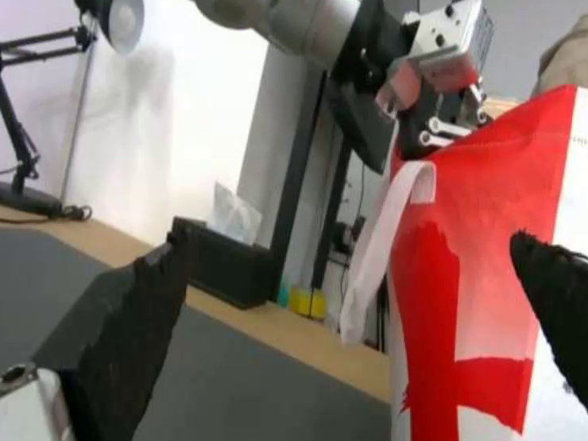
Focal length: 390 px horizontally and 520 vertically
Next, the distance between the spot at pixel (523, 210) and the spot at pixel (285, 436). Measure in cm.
28.7
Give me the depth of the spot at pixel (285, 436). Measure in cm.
38.9
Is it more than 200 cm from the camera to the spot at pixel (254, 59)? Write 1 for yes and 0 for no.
0
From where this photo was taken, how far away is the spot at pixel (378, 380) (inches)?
26.3
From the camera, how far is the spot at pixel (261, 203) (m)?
1.161
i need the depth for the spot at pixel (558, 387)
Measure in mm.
187
